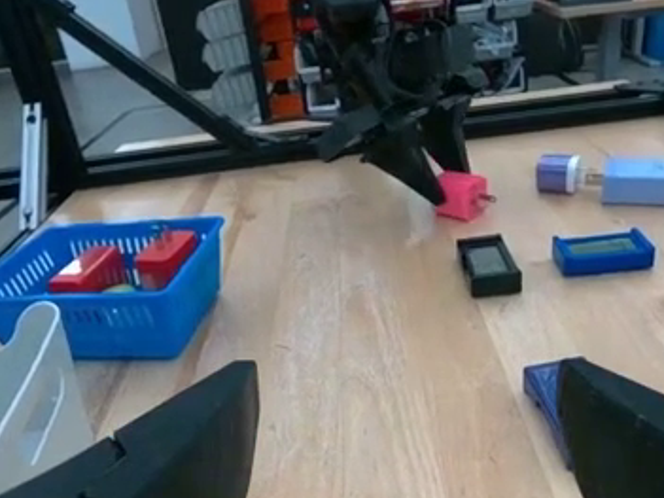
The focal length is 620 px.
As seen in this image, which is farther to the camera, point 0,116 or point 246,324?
point 0,116

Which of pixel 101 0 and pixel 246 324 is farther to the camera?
pixel 101 0

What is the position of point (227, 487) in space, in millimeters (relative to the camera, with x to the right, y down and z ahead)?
(-15, 34, 86)

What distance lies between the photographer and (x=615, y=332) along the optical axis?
0.357 meters

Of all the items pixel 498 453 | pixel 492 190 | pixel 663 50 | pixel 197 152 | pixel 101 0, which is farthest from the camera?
pixel 101 0

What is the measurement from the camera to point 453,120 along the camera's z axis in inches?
21.48

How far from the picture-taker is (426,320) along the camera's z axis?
15.59 inches

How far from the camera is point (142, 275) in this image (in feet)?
1.321

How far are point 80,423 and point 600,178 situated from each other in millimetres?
448

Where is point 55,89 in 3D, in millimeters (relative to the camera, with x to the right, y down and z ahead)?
(-315, -181, 712)

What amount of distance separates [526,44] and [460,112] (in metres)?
1.828

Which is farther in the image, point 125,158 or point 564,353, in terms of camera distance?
point 125,158

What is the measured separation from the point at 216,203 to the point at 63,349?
1.149 ft

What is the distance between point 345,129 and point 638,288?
247 mm

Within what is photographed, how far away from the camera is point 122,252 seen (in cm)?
47.5

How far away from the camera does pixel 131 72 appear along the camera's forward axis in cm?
69.6

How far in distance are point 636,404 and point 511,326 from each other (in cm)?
30.6

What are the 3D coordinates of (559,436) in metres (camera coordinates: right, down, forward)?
(0.108, 0.089, 0.282)

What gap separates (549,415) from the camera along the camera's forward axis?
292mm

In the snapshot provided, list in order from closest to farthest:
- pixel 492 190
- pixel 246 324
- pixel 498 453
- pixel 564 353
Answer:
pixel 498 453
pixel 564 353
pixel 246 324
pixel 492 190

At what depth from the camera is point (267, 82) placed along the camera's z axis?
269.9 centimetres

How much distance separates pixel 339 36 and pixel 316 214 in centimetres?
15.8

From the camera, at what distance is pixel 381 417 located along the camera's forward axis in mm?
321
